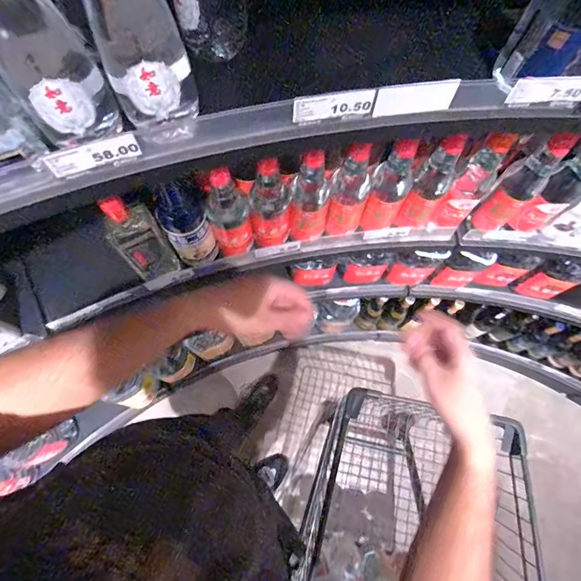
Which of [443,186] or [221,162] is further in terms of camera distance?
[443,186]

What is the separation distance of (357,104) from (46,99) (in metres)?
0.31

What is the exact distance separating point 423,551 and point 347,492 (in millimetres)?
1112

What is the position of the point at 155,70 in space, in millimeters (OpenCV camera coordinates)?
(-122, -199, 341)

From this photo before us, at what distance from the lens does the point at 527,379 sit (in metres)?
1.37

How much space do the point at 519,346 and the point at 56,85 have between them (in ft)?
4.48

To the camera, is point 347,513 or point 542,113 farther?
point 347,513

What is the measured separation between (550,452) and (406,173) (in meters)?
1.23

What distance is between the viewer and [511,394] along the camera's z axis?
4.580ft

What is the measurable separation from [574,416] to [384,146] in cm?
128.1

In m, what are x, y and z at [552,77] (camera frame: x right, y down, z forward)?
(0.291, -0.236, 0.417)

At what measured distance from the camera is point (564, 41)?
0.39m

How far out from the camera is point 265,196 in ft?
2.02

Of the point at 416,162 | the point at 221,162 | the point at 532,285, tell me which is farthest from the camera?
the point at 532,285

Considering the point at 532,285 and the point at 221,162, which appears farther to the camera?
the point at 532,285

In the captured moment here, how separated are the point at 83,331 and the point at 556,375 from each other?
57.20 inches

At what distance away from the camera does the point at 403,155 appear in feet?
1.90

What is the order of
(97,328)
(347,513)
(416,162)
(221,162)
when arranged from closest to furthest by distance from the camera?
(221,162), (416,162), (97,328), (347,513)

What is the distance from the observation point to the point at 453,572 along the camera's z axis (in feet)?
1.14

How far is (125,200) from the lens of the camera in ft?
1.71

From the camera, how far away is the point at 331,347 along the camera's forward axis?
4.801 feet

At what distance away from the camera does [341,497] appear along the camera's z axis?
1.38 meters

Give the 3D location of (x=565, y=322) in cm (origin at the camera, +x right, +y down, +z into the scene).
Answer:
(78.0, 9.0, 106.6)
